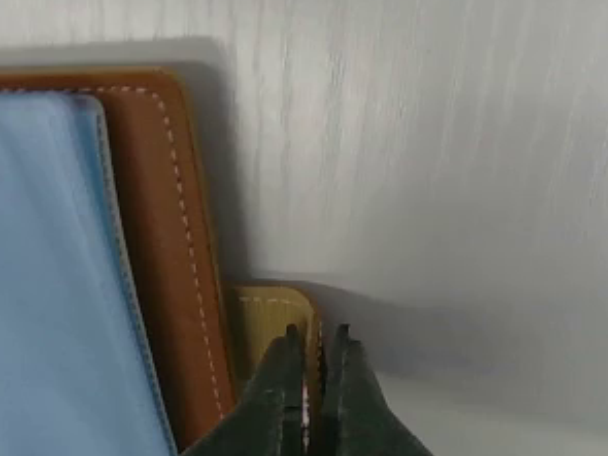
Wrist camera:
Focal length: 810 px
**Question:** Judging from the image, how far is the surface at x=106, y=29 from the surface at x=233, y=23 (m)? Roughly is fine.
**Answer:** About 0.02 meters.

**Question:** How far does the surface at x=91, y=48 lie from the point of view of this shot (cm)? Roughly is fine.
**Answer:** Depth: 14 centimeters.

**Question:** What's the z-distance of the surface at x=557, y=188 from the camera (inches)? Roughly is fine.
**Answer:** Depth: 5 inches.

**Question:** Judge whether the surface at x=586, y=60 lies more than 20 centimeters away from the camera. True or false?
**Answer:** False.

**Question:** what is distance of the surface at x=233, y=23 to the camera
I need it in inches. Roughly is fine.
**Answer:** 5 inches, roughly.

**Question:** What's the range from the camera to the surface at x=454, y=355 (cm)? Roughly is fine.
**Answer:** Maybe 15 centimeters.

